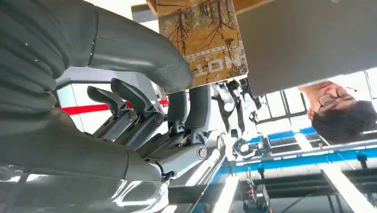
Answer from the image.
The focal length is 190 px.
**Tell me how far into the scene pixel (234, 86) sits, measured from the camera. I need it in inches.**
Roughly 83.5 in

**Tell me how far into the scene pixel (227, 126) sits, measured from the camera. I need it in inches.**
Roughly 79.6 in

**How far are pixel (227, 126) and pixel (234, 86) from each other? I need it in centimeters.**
Roughly 46.0 cm

